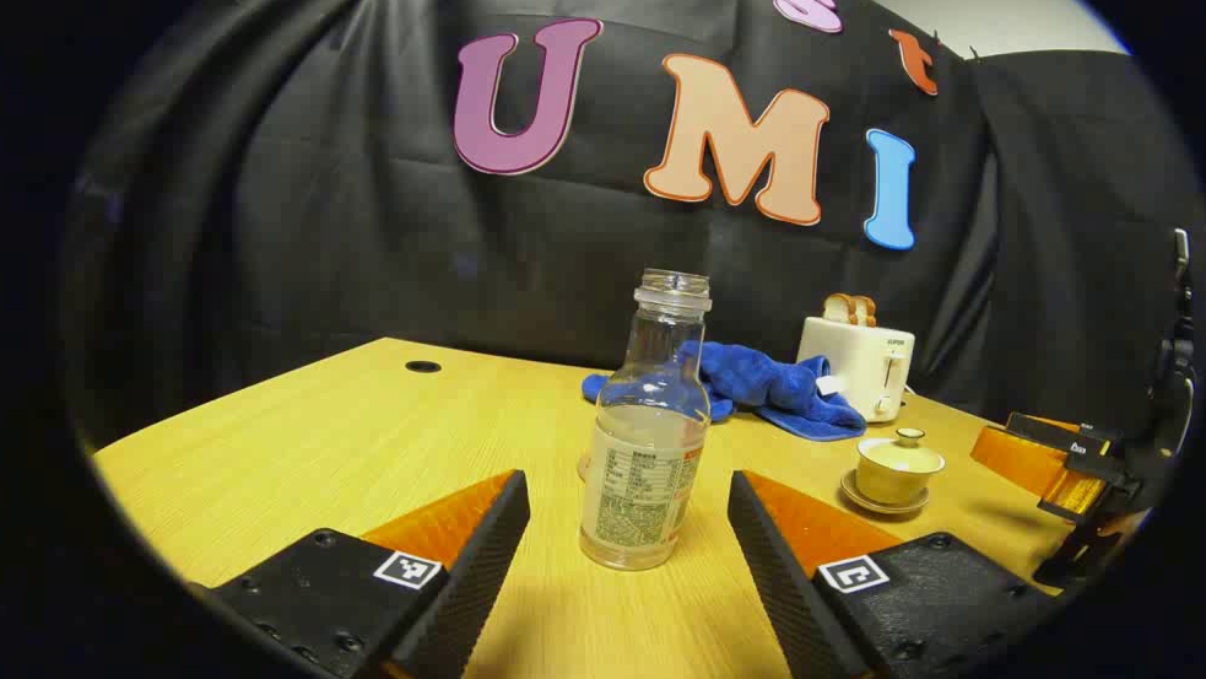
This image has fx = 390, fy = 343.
The width across the bottle @ (653, 400) works out to 5.1 cm.
A straight line from the bottle @ (653, 400) to the blue towel @ (767, 384) would be 36.2 cm long.
